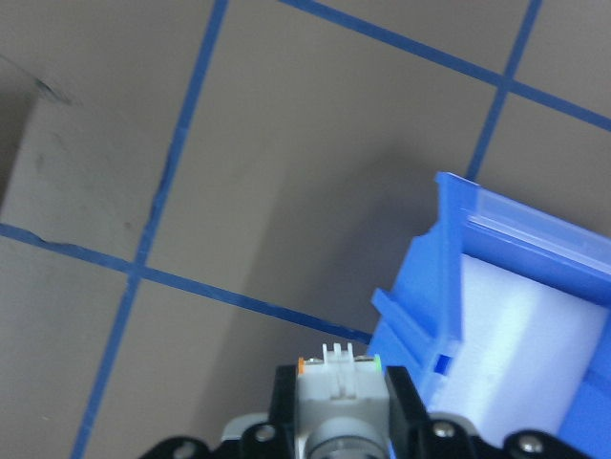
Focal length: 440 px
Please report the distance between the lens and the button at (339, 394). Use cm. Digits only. 14.7
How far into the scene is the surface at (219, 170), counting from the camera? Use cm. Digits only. 34.9
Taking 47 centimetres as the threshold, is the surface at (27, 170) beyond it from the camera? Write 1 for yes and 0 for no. 0
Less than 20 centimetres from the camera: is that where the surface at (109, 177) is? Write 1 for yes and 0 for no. 0
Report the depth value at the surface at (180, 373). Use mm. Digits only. 366
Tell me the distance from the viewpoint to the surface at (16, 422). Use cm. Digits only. 35.7
